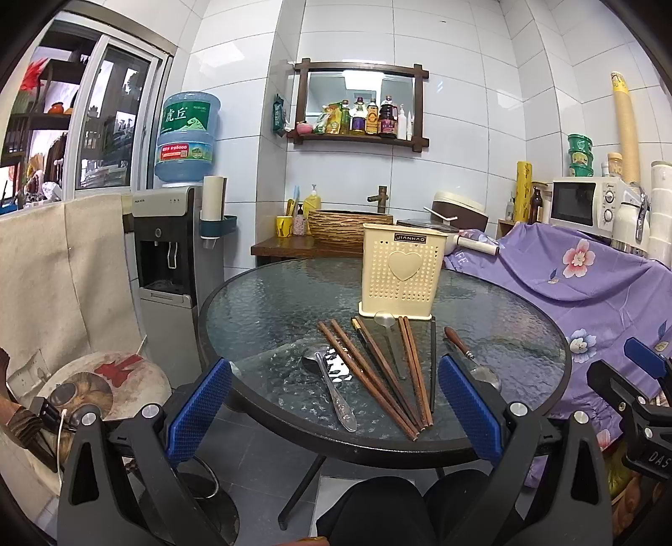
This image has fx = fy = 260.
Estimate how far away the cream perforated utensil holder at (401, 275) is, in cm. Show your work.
True size ≈ 13.3 cm
Edge pixels: (362, 269), (439, 274)
Apparent size = √((439 - 362)² + (274 - 269)²) = 77 px
Distance from the camera = focal length × true size / apparent size = 260 × 13.3 / 77 = 44.9 cm
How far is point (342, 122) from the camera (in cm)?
118.5
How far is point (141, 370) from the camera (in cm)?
37.2
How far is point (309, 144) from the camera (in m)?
1.312
